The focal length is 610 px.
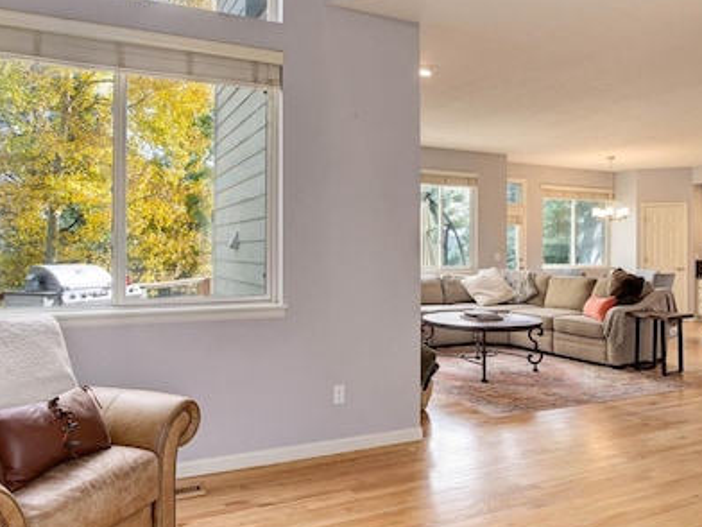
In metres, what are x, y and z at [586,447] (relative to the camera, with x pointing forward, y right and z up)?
(3.77, 1.45, -1.13)

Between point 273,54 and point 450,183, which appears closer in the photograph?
point 273,54

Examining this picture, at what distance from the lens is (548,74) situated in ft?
16.3

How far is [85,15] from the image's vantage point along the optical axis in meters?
3.01

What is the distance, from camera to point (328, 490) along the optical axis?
3.10 meters

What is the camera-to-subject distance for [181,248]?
336 cm

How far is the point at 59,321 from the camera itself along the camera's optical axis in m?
2.95

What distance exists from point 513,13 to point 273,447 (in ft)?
9.52

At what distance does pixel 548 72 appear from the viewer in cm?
493

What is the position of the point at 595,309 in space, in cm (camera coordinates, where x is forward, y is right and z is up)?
(656, 263, -49)

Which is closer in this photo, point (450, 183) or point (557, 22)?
point (557, 22)

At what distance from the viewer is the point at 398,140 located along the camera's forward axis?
3807 mm

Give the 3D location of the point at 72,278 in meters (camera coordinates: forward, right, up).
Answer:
(3.11, -1.41, -0.08)

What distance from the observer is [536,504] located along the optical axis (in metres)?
2.92

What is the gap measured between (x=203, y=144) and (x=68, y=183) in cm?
72

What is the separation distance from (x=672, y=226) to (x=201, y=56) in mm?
9272

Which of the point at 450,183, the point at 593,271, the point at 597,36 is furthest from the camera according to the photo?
the point at 593,271

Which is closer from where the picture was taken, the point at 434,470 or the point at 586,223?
the point at 434,470

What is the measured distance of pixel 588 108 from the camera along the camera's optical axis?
6.19 metres

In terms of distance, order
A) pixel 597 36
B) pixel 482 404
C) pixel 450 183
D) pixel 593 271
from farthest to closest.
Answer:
1. pixel 593 271
2. pixel 450 183
3. pixel 482 404
4. pixel 597 36

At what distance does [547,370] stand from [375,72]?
12.3ft

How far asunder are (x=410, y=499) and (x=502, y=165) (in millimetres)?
6947

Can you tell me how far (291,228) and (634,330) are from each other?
171 inches
